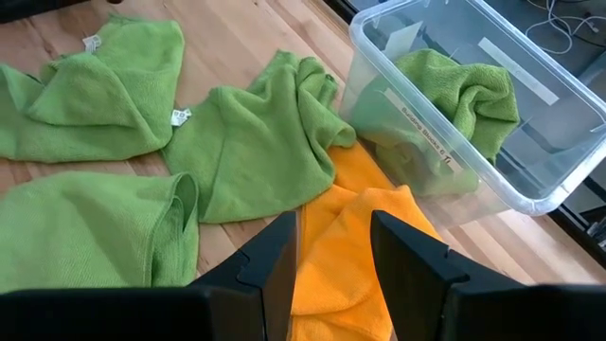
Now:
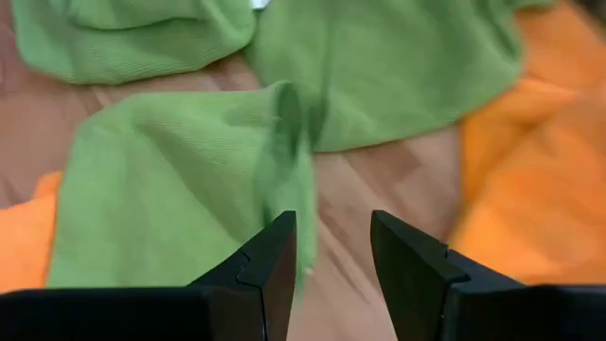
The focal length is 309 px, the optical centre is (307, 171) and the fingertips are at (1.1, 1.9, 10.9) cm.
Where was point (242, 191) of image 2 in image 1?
[139, 244]
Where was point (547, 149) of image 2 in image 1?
[344, 226]
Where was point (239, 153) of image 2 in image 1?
[142, 218]
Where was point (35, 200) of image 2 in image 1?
out of view
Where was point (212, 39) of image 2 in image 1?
[137, 141]
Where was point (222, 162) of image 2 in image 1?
[127, 223]
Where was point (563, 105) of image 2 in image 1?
[352, 201]
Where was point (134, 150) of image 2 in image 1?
[56, 210]
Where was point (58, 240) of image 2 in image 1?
out of view
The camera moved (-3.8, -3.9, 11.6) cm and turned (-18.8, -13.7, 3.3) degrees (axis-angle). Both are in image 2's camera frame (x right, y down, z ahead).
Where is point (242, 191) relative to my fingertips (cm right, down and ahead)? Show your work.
Match in image 1: (139, 244)
Lens distortion: small
Corrected for the turn = (139, 244) rotated by (18.8, 13.7, -3.3) degrees = (229, 145)
Parallax in y = 145 - 191 = -46 px
Pixels from centre = 145 - 171 = -26 px
Depth = (focal length * move down - pixels from centre * move ahead) / parallax = (309 * (-3.9) - (-26) * 11.6) / (-46) = (-1205.1 - (-301.6)) / (-46) = -903.5 / (-46) = 19.6 cm
Right of the camera = (x - centre x) * depth / focal length = (242 - 307) * 19.6 / 309 = -4.1 cm
Down from the camera = (y - centre y) * depth / focal length = (191 - 171) * 19.6 / 309 = 1.3 cm
Offset = (right, down, depth) - fingertips = (-4.1, 1.3, 19.6) - (1.1, 1.9, 10.9) = (-5.2, -0.6, 8.7) cm
Between the fingers? no
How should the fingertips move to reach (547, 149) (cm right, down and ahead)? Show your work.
Match in image 1: (344, 226)
Lens distortion: small
Corrected for the turn = (344, 226) rotated by (18.8, 13.7, -3.3) degrees = (423, 119)
Parallax in x = 423 - 547 = -124 px
Pixels from centre = 423 - 307 = 116 px
Depth = (focal length * move right - pixels from centre * move ahead) / parallax = (309 * (-3.8) - 116 * 11.6) / (-124) = (-1174.2 - 1345.6) / (-124) = -2519.8 / (-124) = 20.3 cm
Right of the camera: about 16.0 cm
Down from the camera: about -1.5 cm
Offset = (right, down, depth) - fingertips = (16.0, -1.5, 20.3) - (1.1, 1.9, 10.9) = (14.9, -3.4, 9.4) cm
Between the fingers? no
